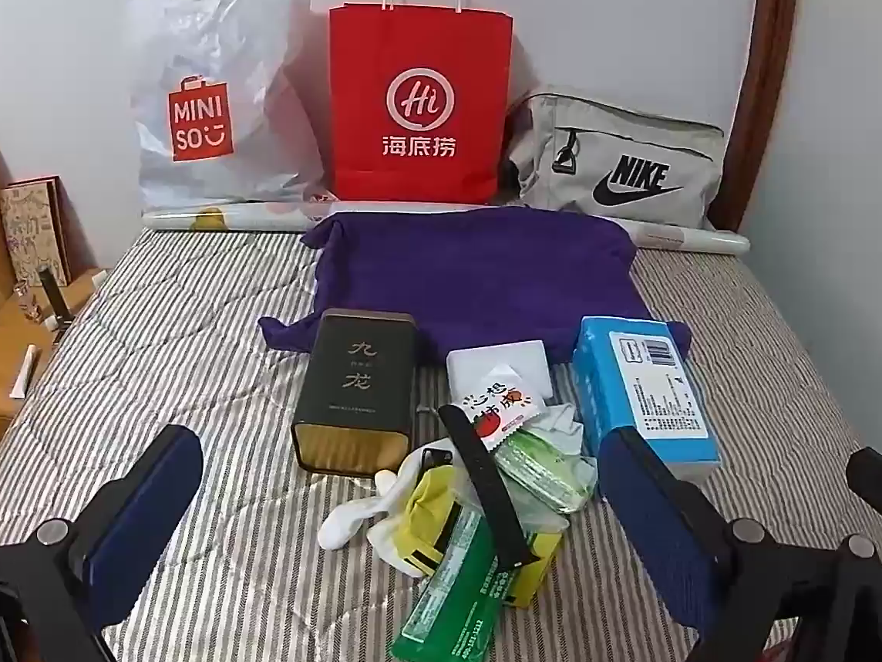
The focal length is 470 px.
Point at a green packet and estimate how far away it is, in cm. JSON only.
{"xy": [455, 599], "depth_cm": 24.3}
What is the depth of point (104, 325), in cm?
44.5
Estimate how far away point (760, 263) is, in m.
0.685
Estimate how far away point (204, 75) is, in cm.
48.6
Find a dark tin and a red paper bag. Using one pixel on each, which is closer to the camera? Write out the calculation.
Dark tin: at (359, 388), depth ≈ 32.0 cm
Red paper bag: at (422, 106), depth ≈ 57.1 cm
Comparison: 32.0 < 57.1
Closer: dark tin
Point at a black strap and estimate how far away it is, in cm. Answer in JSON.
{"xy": [490, 491], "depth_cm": 28.2}
